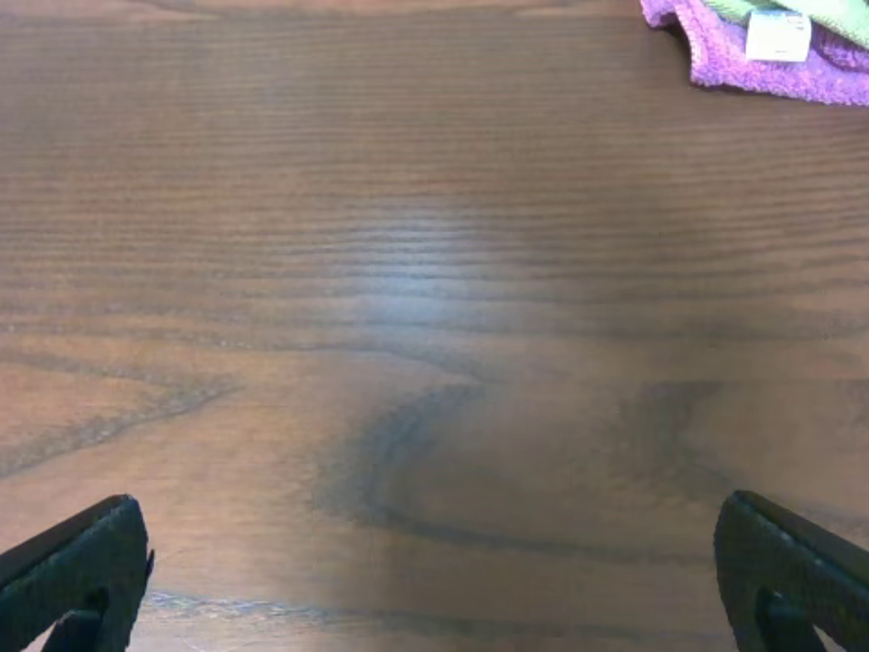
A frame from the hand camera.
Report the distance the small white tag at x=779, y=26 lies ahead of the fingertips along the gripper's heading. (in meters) ~0.183m
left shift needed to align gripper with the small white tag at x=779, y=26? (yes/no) no
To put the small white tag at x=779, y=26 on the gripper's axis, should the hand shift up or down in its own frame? up
